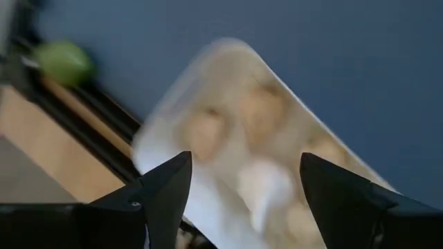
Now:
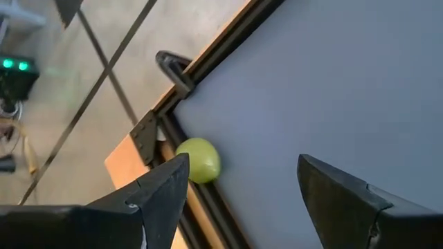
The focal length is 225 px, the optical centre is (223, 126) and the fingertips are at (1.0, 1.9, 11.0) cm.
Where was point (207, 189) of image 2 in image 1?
[86, 91]
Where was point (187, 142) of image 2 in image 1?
[48, 47]
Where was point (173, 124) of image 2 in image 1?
[29, 39]
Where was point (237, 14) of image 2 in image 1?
out of view
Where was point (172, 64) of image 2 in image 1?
out of view
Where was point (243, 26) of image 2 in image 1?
out of view
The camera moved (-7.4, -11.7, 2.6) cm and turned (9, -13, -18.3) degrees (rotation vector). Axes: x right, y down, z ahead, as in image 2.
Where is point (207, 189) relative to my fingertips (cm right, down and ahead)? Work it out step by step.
In image 1: (86, 91)
Lens distortion: small
Without the rotation = (86, 91) rotated by (-9, 13, 18.3) degrees = (160, 99)
Disparity in y = 99 - 189 = -90 px
Pixels from centre = 99 - 126 = -27 px
Depth = (focal length * move down - pixels from centre * move ahead) / disparity = (225 * (-11.7) - (-27) * 2.6) / (-90) = (-2632.5 - (-70.2)) / (-90) = -2562.3 / (-90) = 28.5 cm
Right of the camera = (x - centre x) * depth / focal length = (207 - 223) * 28.5 / 225 = -2.0 cm
Down from the camera = (y - centre y) * depth / focal length = (189 - 126) * 28.5 / 225 = 8.0 cm
From the fingertips = (right, down, depth) - fingertips = (-2.0, 8.0, 28.5) - (1.0, 1.9, 11.0) = (-3.0, 6.1, 17.5) cm
Between the fingers? no
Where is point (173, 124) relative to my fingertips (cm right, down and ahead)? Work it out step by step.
In image 1: (29, 39)
Lens distortion: small
Without the rotation = (29, 39) rotated by (-9, 13, 18.3) degrees = (135, 47)
Disparity in y = 47 - 124 = -77 px
Pixels from centre = 47 - 126 = -79 px
Depth = (focal length * move down - pixels from centre * move ahead) / disparity = (225 * (-11.7) - (-79) * 2.6) / (-77) = (-2632.5 - (-205.4)) / (-77) = -2427.1 / (-77) = 31.5 cm
Right of the camera = (x - centre x) * depth / focal length = (173 - 223) * 31.5 / 225 = -7.0 cm
Down from the camera = (y - centre y) * depth / focal length = (124 - 126) * 31.5 / 225 = -0.3 cm
From the fingertips = (right, down, depth) - fingertips = (-7.0, -0.3, 31.5) - (1.0, 1.9, 11.0) = (-8.0, -2.2, 20.5) cm
Between the fingers? no
